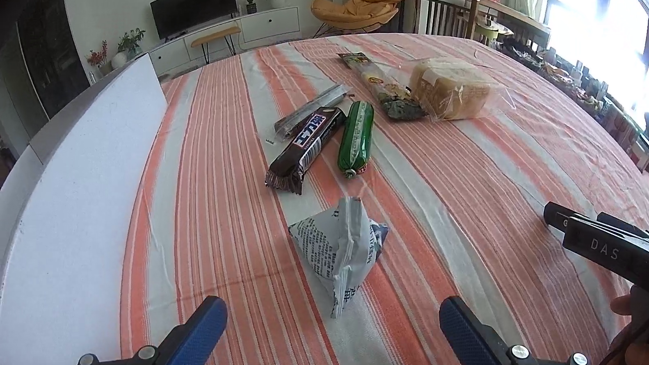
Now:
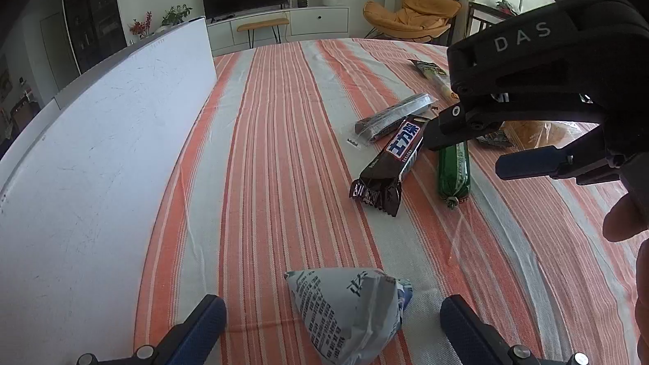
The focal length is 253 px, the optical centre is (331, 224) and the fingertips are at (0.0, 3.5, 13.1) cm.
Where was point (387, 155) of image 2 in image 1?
[292, 146]
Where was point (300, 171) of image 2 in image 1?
[231, 173]
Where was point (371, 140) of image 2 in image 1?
[286, 136]
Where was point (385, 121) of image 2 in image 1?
[298, 117]
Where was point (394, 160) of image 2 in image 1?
[297, 150]
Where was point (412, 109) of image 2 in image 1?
[326, 101]
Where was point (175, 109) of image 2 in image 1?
[133, 140]
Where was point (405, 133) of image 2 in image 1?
[311, 125]
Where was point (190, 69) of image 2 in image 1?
[141, 103]
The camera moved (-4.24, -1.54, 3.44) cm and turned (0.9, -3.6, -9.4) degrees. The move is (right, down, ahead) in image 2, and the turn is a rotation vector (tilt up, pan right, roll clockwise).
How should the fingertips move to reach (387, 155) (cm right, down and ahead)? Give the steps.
In image 1: (292, 146)
Lens distortion: small
Without the rotation = (292, 146) rotated by (-0.9, 3.6, 9.4) degrees = (321, 147)
Shift in x = 321 − 387 = -66 px
Pixels from centre = 321 − 331 = -10 px
Depth = (focal length × move right − pixels from centre × move ahead) / shift = (253 × (-4.24) − (-10) × 3.44) / (-66) = (-1072.72 − (-34.4)) / (-66) = -1038.32 / (-66) = 15.7 cm
Right of the camera ≈ 3.7 cm
Down from the camera ≈ -4.5 cm
From the fingertips = (right, down, depth) − fingertips = (3.7, -4.5, 15.7) − (0.0, 3.5, 13.1) = (3.7, -8.0, 2.6) cm
Between the fingers? no
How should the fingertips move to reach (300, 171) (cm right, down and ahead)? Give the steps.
In image 1: (231, 173)
Lens distortion: too large to triangulate
Depth by eye ≈ 16.5 cm
Right of the camera = (x − centre x) × depth / focal length = (300 − 331) × 16.5 / 253 = -2.0 cm
Down from the camera = (y − centre y) × depth / focal length = (171 − 224) × 16.5 / 253 = -3.5 cm
From the fingertips = (right, down, depth) − fingertips = (-2.0, -3.5, 16.5) − (0.0, 3.5, 13.1) = (-2.0, -7.0, 3.4) cm
Between the fingers? no
